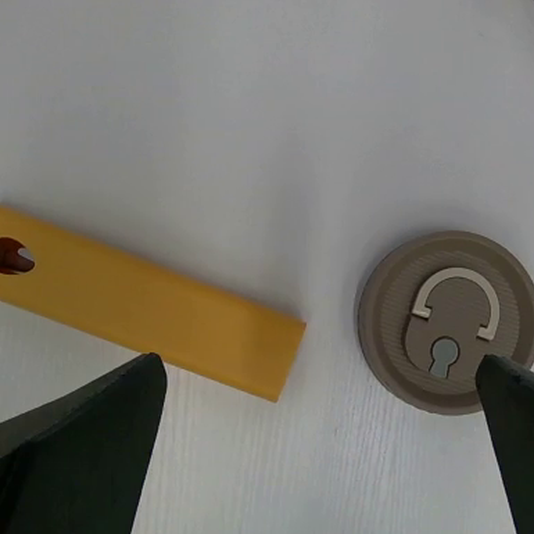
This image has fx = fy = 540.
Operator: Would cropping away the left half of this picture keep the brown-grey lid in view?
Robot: Yes.
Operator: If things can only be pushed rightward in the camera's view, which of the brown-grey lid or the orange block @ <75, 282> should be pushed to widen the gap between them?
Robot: The brown-grey lid.
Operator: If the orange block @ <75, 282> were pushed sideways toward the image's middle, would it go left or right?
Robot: Right.
